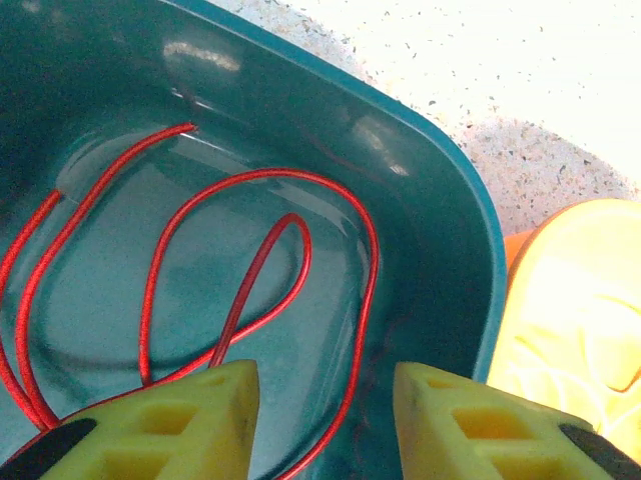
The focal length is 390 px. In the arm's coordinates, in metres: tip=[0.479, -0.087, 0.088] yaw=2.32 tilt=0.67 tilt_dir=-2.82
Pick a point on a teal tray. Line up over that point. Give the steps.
Teal tray: pixel (441, 170)
Spot straight below the gripper: (273, 344)
Offset right in the picture ≈ 0.040 m
Offset up in the picture ≈ 0.059 m
Picture right, in the arm's axes = (cos(yaw), sin(yaw)) = (cos(2.32), sin(2.32)) = (-0.681, 0.732)
Picture up, in the arm's axes = (-sin(yaw), cos(yaw)) = (-0.732, -0.681)
Move = offset right × picture right + offset up × picture up = 0.040 × (-0.681, 0.732) + 0.059 × (-0.732, -0.681) = (-0.070, -0.011) m
New position = tip + move = (0.479, -0.087) + (-0.070, -0.011) = (0.409, -0.098) m
Distance to move = √((-0.070)² + (-0.011)²) = 0.071 m
Already lined up (within 0.02 m)? 0.071 ≥ 0.02, so no
